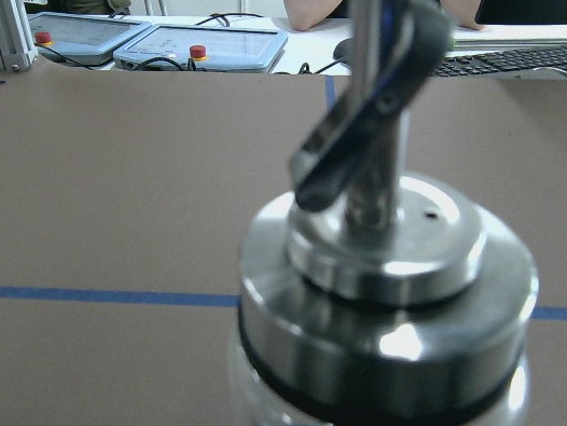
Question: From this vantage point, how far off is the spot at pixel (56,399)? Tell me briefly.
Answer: Maybe 24.7 cm.

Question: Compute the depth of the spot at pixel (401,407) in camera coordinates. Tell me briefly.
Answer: Around 15.9 cm.

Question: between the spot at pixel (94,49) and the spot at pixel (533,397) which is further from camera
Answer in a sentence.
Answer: The spot at pixel (94,49) is more distant.

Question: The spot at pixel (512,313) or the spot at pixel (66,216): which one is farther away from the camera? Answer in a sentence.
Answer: I'd go with the spot at pixel (66,216).

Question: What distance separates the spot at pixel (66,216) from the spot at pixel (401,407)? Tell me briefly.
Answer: Straight line: 30.4 cm.

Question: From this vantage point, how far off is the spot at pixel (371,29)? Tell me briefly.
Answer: Maybe 13.7 cm.

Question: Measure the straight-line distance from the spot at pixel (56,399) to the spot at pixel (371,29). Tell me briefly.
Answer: Looks like 22.9 cm.

